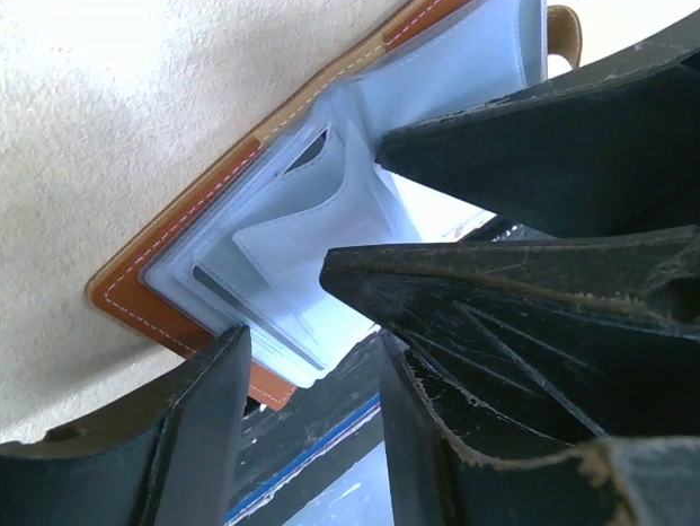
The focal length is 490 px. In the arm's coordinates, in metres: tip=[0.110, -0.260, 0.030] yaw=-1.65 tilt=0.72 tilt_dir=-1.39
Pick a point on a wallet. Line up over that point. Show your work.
Wallet: at (297, 198)
Going straight down, the gripper lands at: (286, 313)
Offset right in the picture ~ 0.008 m
Offset up in the picture ~ 0.039 m
Picture right, in the arm's axes = (cos(yaw), sin(yaw)) = (cos(-1.65), sin(-1.65)) = (-0.079, -0.997)
Picture up, in the arm's axes = (-sin(yaw), cos(yaw)) = (0.997, -0.079)
Move = offset right * picture right + offset up * picture up = 0.008 * (-0.079, -0.997) + 0.039 * (0.997, -0.079) = (0.038, -0.011) m
New position = tip + move = (0.110, -0.260) + (0.038, -0.011) = (0.148, -0.271) m
Length of the move = sqrt(0.038**2 + (-0.011)**2) = 0.040 m
Lined up before moving (within 0.02 m)? 0.040 >= 0.02, so no
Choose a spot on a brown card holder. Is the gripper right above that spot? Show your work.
Brown card holder: at (121, 295)
Going straight down, the gripper lands at: (286, 313)
Offset right in the picture ~ -0.043 m
Offset up in the picture ~ 0.028 m
Picture right, in the arm's axes = (cos(yaw), sin(yaw)) = (cos(-1.65), sin(-1.65)) = (-0.079, -0.997)
Picture up, in the arm's axes = (-sin(yaw), cos(yaw)) = (0.997, -0.079)
Move = offset right * picture right + offset up * picture up = -0.043 * (-0.079, -0.997) + 0.028 * (0.997, -0.079) = (0.031, 0.041) m
New position = tip + move = (0.110, -0.260) + (0.031, 0.041) = (0.141, -0.219) m
Length of the move = sqrt(0.031**2 + 0.041**2) = 0.051 m
Lined up (within 0.02 m)? 0.051 >= 0.02, so no
